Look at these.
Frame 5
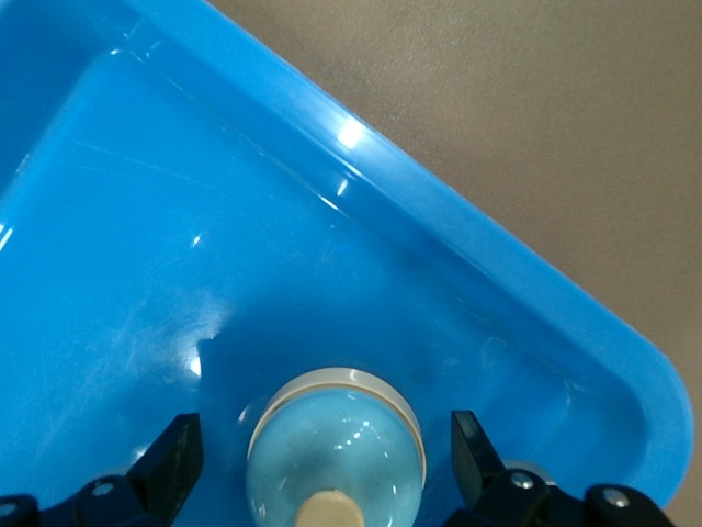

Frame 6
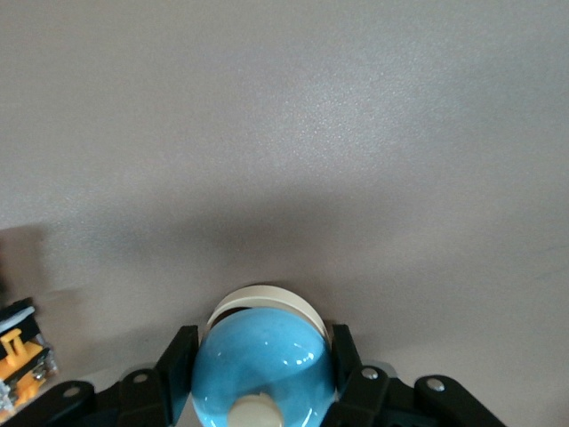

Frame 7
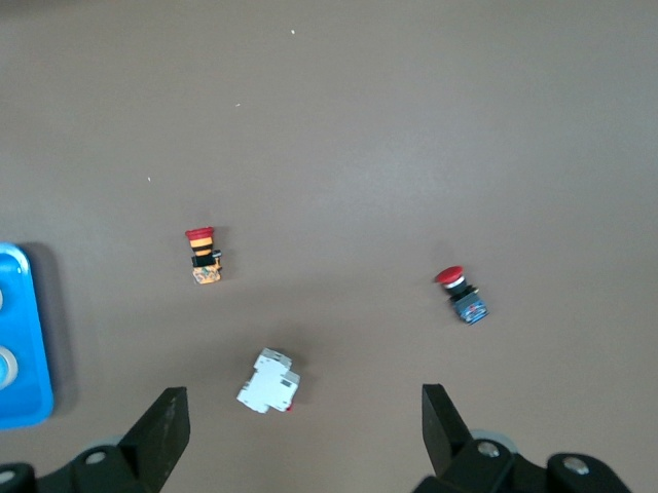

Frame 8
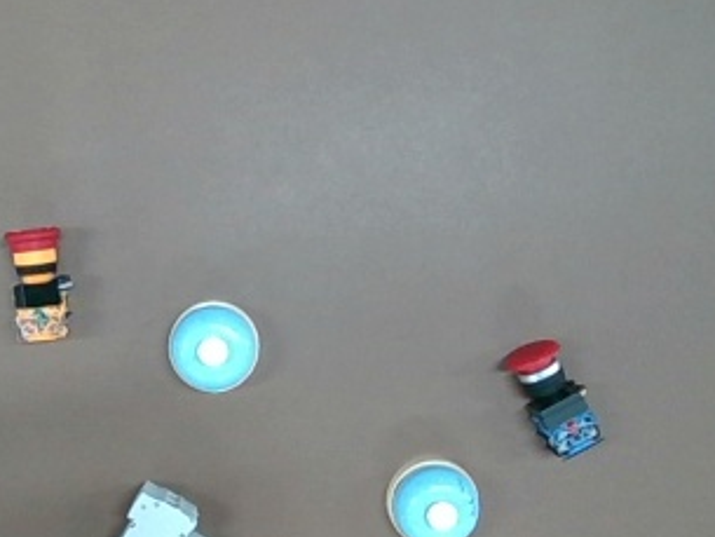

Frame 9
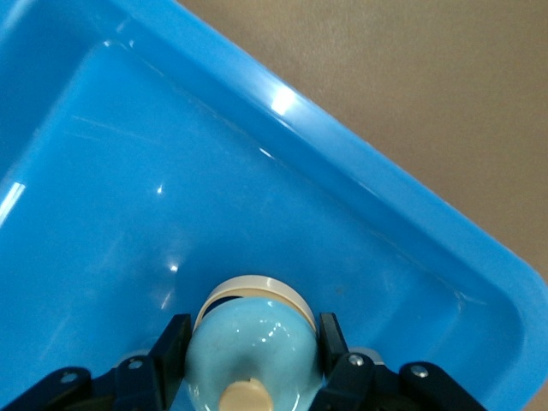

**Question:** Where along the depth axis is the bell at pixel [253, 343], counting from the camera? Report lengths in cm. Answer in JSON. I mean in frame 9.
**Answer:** {"estimate_cm": 12.2}

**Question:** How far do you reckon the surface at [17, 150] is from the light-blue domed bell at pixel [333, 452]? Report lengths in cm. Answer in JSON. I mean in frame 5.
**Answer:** {"estimate_cm": 15.2}

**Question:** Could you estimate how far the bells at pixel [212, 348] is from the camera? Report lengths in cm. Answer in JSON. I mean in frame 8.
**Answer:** {"estimate_cm": 60.7}

